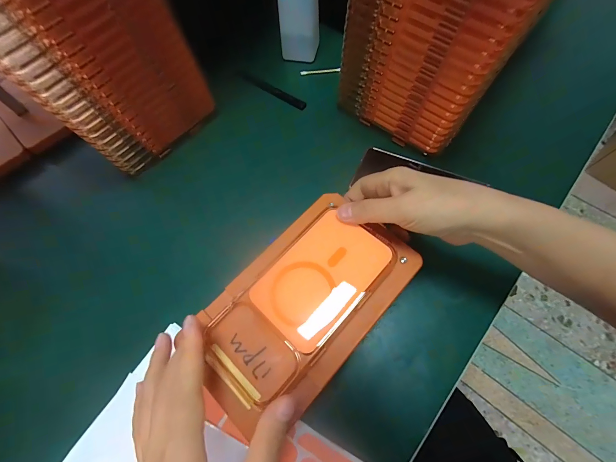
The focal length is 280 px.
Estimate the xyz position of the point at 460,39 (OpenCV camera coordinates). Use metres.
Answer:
(0.138, -0.173, 0.257)

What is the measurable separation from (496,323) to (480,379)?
20.0 centimetres

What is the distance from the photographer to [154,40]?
0.989 feet

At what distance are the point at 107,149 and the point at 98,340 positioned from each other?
328 millimetres

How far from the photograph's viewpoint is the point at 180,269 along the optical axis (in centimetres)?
66.8

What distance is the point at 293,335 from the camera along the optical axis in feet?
0.722

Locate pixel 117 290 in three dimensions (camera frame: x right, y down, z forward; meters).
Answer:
(-0.365, 0.114, 0.546)

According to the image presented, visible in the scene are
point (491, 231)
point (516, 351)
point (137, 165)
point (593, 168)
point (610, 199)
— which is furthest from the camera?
point (593, 168)

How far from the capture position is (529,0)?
0.207 metres

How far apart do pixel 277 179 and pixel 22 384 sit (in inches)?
18.91

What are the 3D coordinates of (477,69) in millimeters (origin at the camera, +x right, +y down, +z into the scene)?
(156, -149, 262)

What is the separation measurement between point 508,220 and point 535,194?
57.9 cm

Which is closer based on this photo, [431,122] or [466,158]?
[431,122]

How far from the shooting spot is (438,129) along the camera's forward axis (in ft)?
1.106

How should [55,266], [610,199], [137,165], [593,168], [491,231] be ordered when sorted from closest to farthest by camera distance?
[491,231], [137,165], [55,266], [610,199], [593,168]

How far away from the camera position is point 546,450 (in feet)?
2.781

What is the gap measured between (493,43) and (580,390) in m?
1.187

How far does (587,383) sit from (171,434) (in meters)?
1.293

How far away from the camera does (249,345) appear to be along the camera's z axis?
22.4 centimetres

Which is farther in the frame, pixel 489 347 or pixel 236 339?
pixel 489 347

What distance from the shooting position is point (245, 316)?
0.758 feet

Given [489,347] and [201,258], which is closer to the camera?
[201,258]

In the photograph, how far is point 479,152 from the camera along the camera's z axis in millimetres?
746
